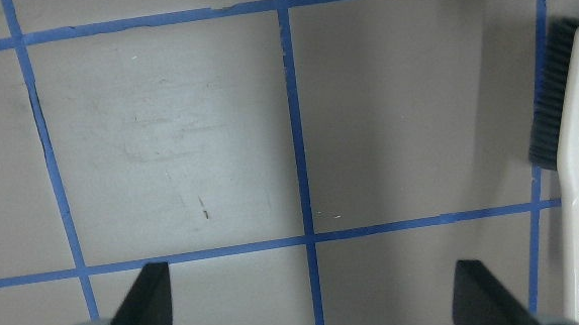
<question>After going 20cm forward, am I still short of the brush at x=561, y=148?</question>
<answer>yes</answer>
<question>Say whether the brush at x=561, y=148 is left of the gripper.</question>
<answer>no</answer>
